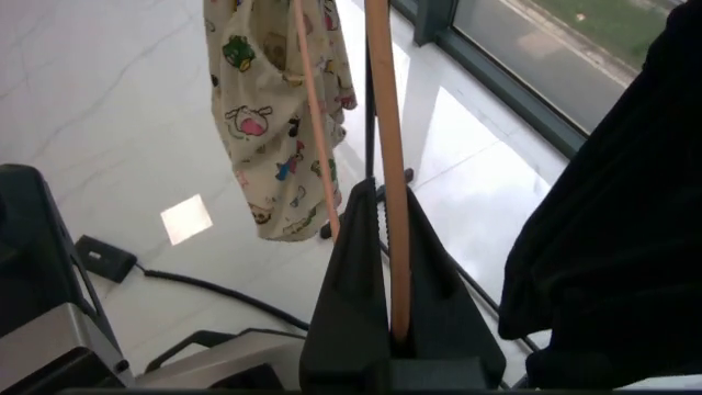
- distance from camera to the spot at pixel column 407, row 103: 1.496 meters
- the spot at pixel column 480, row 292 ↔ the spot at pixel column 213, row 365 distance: 0.779 meters
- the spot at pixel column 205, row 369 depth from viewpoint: 0.784 meters
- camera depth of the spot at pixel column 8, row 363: 0.290 meters
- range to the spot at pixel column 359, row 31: 1.725 meters
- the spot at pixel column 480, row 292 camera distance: 1.095 meters
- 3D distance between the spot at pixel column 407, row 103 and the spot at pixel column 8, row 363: 1.419 meters
